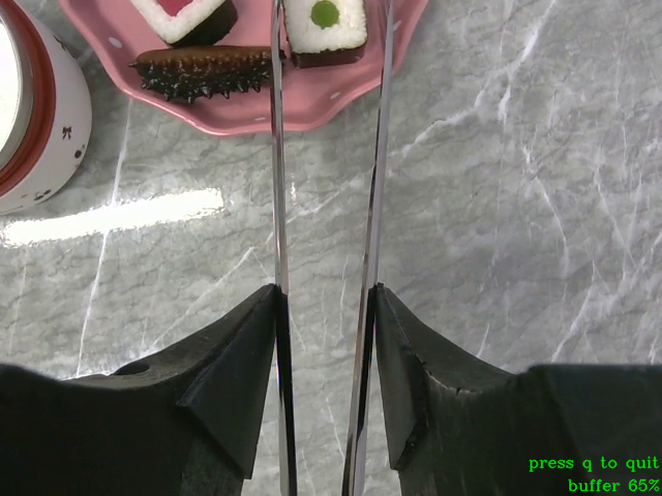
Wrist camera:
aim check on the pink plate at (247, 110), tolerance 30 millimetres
No.
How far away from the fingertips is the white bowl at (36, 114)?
156 millimetres.
